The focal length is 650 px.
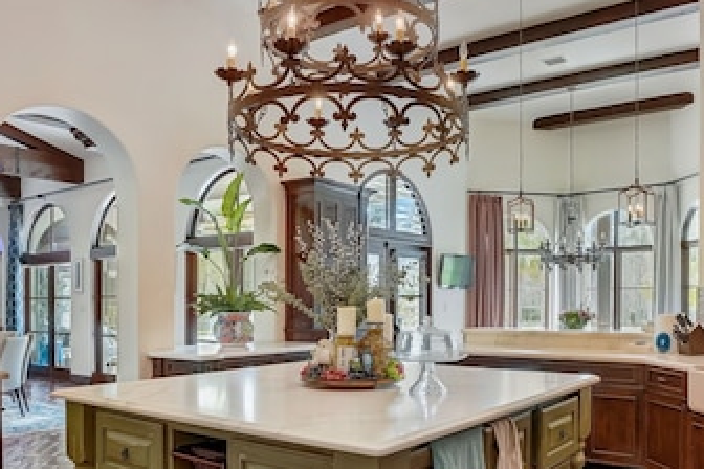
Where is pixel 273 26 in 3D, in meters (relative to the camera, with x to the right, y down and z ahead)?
(-0.28, -0.77, 2.57)

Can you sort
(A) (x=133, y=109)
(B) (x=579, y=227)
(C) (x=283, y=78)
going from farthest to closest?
(B) (x=579, y=227), (A) (x=133, y=109), (C) (x=283, y=78)

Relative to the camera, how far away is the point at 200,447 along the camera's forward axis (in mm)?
2347

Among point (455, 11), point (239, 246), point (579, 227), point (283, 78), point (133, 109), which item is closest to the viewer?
point (283, 78)

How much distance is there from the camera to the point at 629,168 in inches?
367

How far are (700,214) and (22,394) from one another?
692cm

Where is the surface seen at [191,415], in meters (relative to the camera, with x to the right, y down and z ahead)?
(-0.53, 0.61, 2.15)

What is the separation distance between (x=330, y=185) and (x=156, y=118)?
1.68 m

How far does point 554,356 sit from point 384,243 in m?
3.81

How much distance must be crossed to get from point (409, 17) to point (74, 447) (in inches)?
84.0

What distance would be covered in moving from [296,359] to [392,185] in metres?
3.69

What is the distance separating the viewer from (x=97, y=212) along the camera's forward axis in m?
9.54

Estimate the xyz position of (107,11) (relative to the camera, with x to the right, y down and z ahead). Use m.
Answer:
(-1.75, -1.60, 5.12)

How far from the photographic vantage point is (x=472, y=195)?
386 inches

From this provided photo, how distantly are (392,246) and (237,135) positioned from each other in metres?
5.65

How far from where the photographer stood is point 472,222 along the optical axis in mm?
9717

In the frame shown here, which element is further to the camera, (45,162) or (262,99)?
(45,162)

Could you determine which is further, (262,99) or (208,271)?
(208,271)

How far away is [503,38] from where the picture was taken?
6.83m

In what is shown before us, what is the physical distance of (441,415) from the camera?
81.8 inches

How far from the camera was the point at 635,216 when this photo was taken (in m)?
6.86

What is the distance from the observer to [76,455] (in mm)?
2593
